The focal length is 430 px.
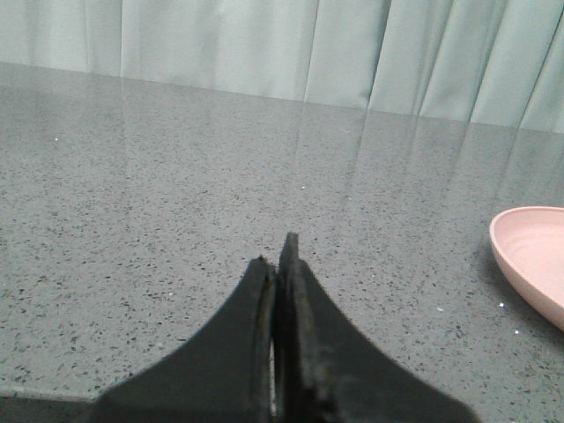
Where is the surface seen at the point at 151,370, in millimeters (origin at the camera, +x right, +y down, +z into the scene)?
(-19, 26, 64)

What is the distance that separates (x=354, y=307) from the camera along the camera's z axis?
9.92 inches

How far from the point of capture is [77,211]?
311 millimetres

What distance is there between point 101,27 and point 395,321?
687 mm

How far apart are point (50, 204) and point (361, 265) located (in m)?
0.23

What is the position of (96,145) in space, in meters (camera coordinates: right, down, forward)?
(-0.186, -0.046, 0.435)

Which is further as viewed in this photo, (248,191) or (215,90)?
(215,90)

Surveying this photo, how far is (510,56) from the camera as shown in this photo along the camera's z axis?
0.75m

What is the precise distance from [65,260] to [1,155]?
0.19 m

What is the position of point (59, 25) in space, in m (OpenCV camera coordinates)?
(-0.366, -0.272, 0.715)

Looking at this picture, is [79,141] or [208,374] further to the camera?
[79,141]

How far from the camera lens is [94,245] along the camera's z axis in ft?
0.90

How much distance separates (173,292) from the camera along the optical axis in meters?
0.24

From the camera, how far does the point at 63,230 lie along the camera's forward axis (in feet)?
0.94

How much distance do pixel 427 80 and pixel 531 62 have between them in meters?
0.18

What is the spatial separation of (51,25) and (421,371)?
0.76m

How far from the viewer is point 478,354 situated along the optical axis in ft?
0.75

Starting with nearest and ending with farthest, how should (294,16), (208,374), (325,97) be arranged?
(208,374), (294,16), (325,97)

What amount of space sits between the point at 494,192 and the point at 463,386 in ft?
1.00

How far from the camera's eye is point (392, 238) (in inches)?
13.21

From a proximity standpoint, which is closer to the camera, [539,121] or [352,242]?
[352,242]

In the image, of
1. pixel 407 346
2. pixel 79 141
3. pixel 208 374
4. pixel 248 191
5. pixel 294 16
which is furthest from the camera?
pixel 294 16

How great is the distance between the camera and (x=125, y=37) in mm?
724
